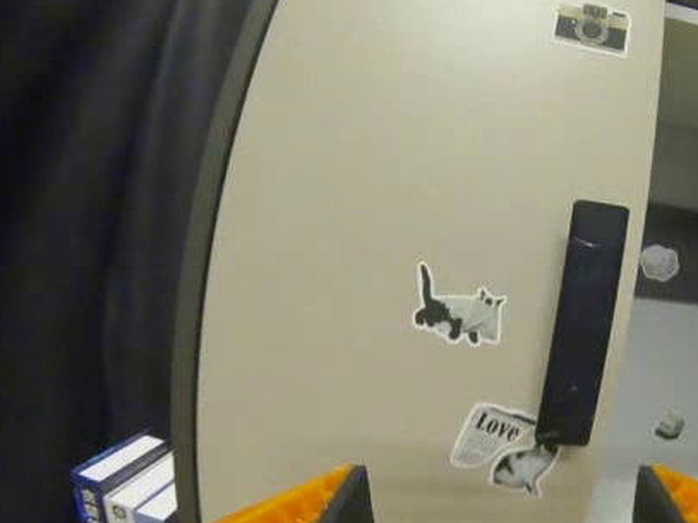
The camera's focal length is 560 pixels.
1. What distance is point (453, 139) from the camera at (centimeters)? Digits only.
29.7
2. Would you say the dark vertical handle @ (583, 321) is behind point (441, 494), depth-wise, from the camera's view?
Nope.
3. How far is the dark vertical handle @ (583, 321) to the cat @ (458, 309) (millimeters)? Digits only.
71
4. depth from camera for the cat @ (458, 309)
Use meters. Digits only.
0.298
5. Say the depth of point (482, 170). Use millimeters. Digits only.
294
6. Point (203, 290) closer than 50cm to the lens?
Yep.
